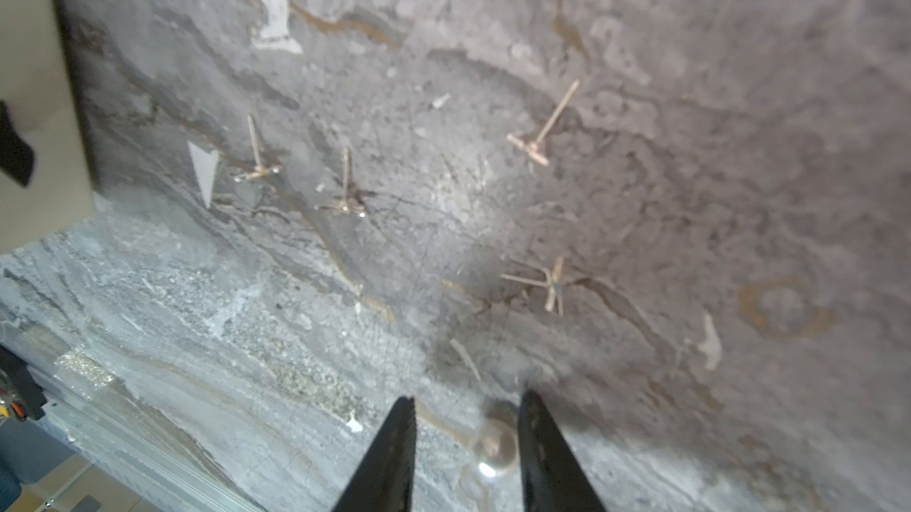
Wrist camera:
1. In gripper coordinates, how is the large beige box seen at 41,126 offset from the fingertips, in cm? No need to be exact.
11 cm to the left, 6 cm up and 3 cm forward
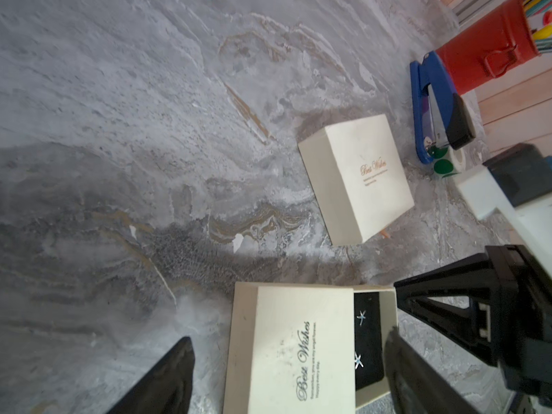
2. In gripper coordinates, how is the blue stapler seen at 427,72 offset from the fingertips, in cm? No need to be exact.
20 cm to the right, 10 cm up and 32 cm forward
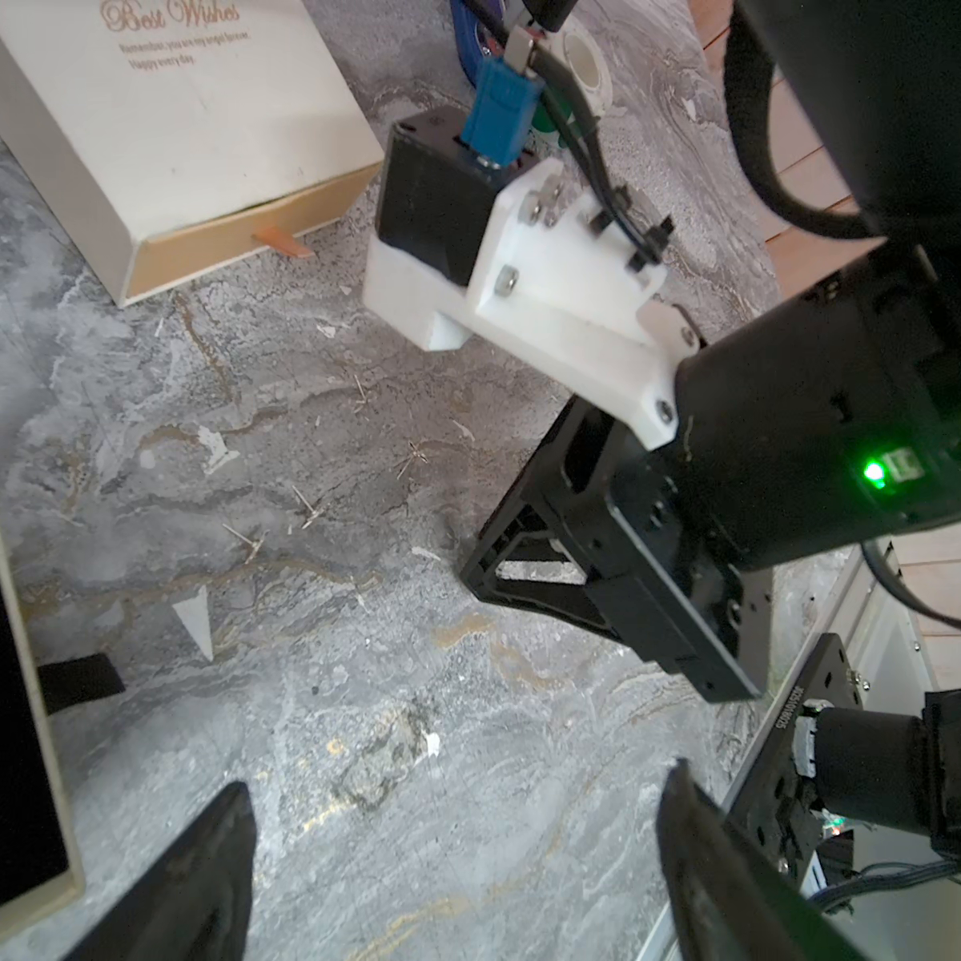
3. In gripper coordinates, how is the cream cardboard jewelry box seen at 174,114 offset from the fingertips, in cm? No need to be exact.
7 cm to the left, 11 cm up and 10 cm forward
